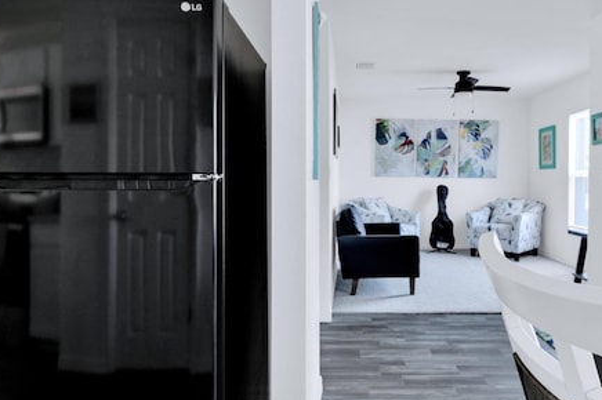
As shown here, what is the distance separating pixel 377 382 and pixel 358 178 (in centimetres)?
498

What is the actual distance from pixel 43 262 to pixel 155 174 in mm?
398

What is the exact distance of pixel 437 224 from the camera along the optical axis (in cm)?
698

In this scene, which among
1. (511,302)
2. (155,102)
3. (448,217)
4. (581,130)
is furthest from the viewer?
(448,217)

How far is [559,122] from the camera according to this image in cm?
596

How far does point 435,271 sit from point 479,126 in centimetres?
287

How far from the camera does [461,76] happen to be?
17.3 feet

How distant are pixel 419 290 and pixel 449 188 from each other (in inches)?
122

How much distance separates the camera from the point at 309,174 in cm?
181

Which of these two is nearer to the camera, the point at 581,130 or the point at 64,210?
the point at 64,210

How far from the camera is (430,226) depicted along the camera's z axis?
7251mm

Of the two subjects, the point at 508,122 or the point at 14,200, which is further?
the point at 508,122

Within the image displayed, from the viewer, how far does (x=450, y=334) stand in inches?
130

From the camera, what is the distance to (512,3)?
3.21 metres

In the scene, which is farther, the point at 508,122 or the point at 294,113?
the point at 508,122

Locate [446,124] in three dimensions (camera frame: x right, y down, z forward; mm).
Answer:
(2329, -1201, 7217)

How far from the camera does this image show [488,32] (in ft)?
12.7

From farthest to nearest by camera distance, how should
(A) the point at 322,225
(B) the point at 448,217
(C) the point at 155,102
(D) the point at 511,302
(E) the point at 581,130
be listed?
(B) the point at 448,217
(E) the point at 581,130
(A) the point at 322,225
(C) the point at 155,102
(D) the point at 511,302

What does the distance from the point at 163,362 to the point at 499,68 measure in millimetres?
4972

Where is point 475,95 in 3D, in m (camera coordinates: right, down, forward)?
(2.65, -1.58, 6.81)

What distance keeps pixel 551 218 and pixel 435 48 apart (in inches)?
131

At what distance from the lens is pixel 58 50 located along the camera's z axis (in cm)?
137

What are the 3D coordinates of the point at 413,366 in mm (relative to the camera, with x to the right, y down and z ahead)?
(686, 1007, 2787)
